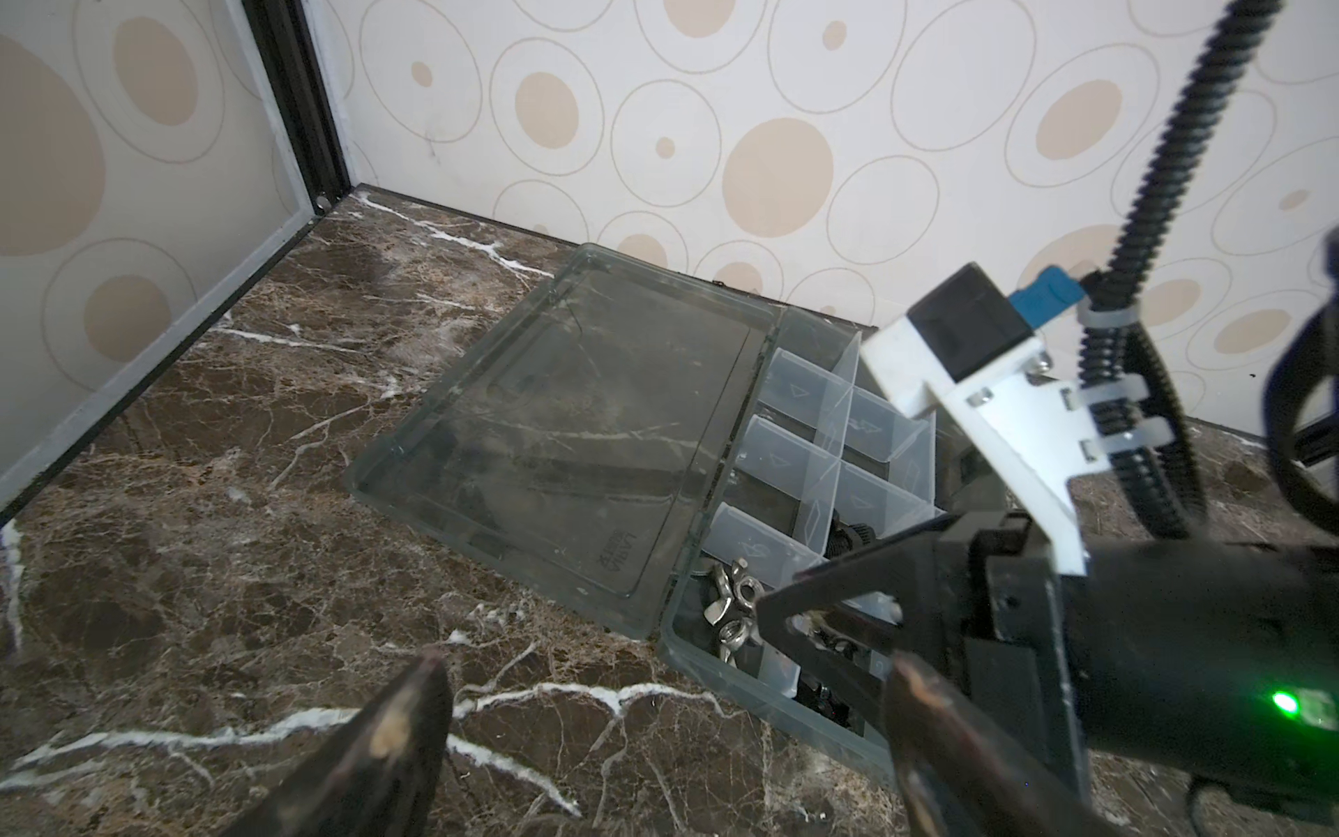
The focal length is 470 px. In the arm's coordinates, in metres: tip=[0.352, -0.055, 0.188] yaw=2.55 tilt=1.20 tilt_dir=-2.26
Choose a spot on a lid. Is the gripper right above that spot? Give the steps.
Lid: pixel (551, 460)
Spot straight below the gripper: (573, 779)
Offset right in the image ~ -0.037 m
Offset up in the image ~ 0.168 m
Image right, in the arm's axes = (cos(yaw), sin(yaw)) = (cos(2.55), sin(2.55)) = (-0.830, 0.558)
Image up, in the arm's axes = (-sin(yaw), cos(yaw)) = (-0.558, -0.830)
Move = offset right * image right + offset up * image up = -0.037 * (-0.830, 0.558) + 0.168 * (-0.558, -0.830) = (-0.063, -0.160) m
Target = tip + move = (0.352, -0.055) + (-0.063, -0.160) = (0.289, -0.215) m
Length of the move = sqrt((-0.063)**2 + (-0.160)**2) = 0.172 m
Lined up (within 0.02 m)? 0.172 >= 0.02, so no
